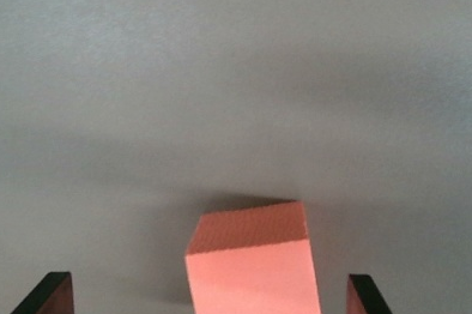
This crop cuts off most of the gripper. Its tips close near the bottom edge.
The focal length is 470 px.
[INFO] axial distance tip to the orange block: 5.3 centimetres
[INFO] the orange block left-right relation to gripper: right
